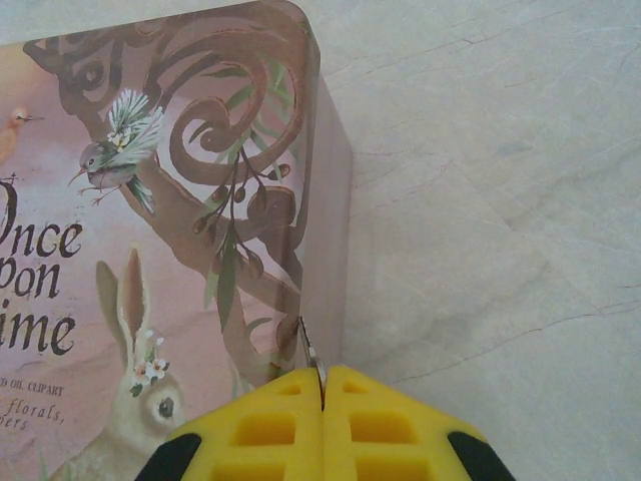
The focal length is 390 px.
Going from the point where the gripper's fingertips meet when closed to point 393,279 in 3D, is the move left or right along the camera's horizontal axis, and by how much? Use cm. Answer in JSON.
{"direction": "right", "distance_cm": 3.3}

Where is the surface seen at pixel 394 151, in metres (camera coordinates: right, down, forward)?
(0.037, -0.043, 0.188)

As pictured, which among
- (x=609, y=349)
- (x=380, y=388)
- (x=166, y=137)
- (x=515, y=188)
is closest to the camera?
(x=380, y=388)

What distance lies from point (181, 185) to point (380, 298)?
9.9 cm

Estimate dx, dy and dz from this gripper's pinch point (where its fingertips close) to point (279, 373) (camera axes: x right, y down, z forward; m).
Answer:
(-0.011, -0.002, 0.006)

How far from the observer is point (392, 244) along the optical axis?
0.586 ft

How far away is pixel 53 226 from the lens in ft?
0.407

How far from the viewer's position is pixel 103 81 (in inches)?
5.20

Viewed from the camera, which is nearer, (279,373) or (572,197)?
(279,373)

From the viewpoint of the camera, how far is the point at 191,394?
0.331ft

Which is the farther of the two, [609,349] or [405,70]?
[405,70]

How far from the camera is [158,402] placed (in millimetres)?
102

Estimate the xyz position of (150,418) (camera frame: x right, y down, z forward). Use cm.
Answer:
(-4.3, 4.6, 10.2)

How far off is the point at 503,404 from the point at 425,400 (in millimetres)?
30

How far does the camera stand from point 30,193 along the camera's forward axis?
0.129 m

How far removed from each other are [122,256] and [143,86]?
56 mm

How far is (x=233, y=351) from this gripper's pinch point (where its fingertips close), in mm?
25

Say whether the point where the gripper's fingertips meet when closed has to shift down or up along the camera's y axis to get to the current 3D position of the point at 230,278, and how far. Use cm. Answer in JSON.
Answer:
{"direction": "up", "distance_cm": 2.5}

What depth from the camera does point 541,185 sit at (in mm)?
167

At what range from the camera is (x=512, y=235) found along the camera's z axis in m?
0.166

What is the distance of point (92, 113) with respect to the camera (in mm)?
130

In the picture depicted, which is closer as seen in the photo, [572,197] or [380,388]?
[380,388]

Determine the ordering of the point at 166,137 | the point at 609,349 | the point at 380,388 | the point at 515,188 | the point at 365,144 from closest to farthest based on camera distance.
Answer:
1. the point at 380,388
2. the point at 166,137
3. the point at 609,349
4. the point at 515,188
5. the point at 365,144

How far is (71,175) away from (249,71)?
67 mm

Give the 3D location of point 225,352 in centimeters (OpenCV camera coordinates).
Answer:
(-2.3, 2.8, 10.1)

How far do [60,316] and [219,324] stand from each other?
52 millimetres

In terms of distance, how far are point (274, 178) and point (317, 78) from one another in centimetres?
4.1
